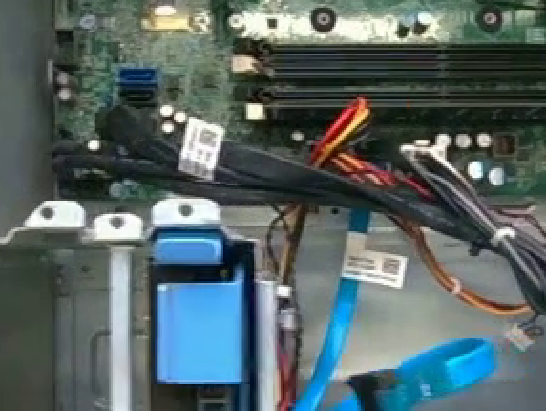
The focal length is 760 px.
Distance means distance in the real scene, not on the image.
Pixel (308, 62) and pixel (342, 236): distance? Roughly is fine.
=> 8cm
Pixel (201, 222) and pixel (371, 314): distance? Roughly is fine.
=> 17cm
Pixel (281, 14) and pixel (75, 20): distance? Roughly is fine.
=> 9cm
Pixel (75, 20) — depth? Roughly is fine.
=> 35cm
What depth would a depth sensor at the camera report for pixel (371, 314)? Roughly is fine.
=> 35cm
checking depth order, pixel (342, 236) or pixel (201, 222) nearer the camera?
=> Pixel (201, 222)
